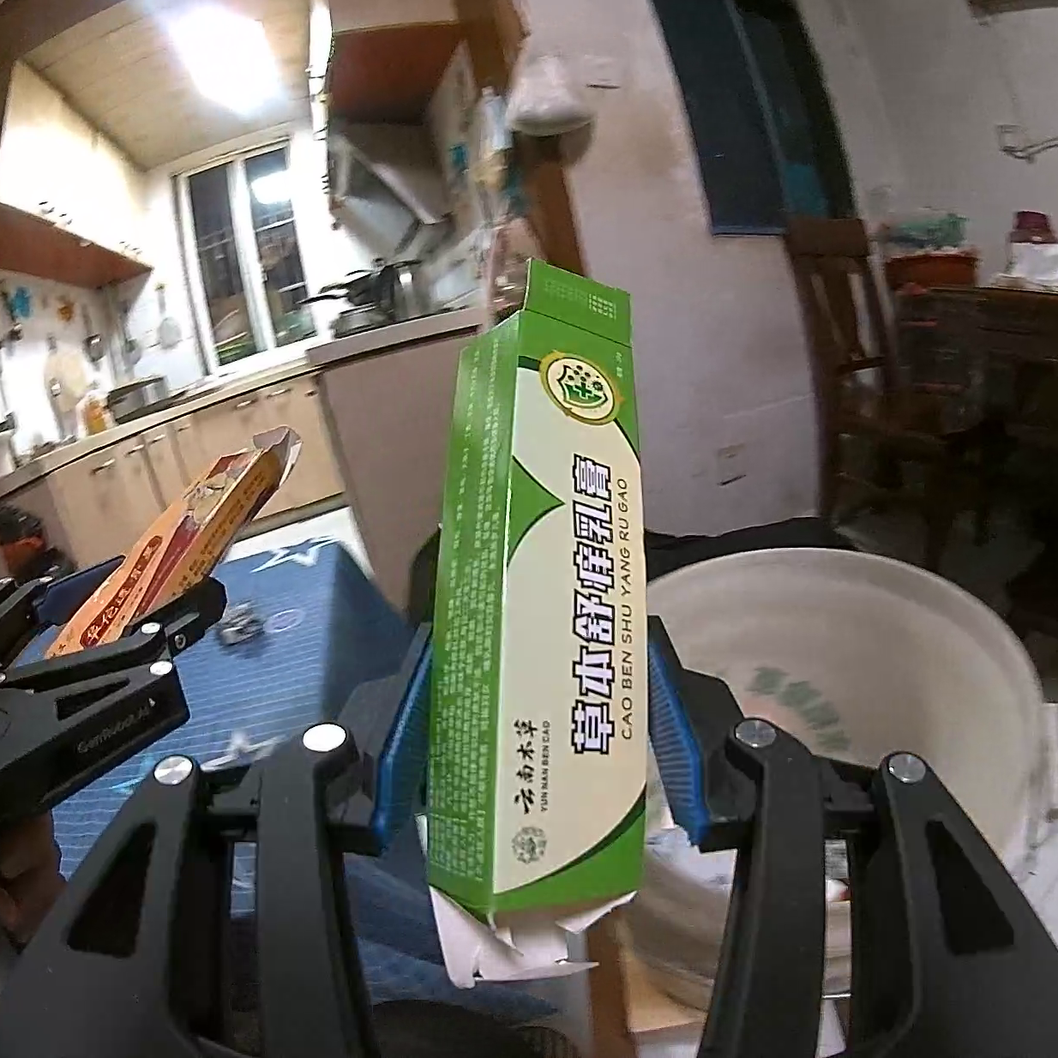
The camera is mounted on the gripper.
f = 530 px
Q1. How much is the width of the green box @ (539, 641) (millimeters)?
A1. Roughly 47 millimeters.

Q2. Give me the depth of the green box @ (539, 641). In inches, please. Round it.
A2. Roughly 4 inches.

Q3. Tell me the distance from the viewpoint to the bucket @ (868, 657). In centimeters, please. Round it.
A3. Roughly 30 centimeters.

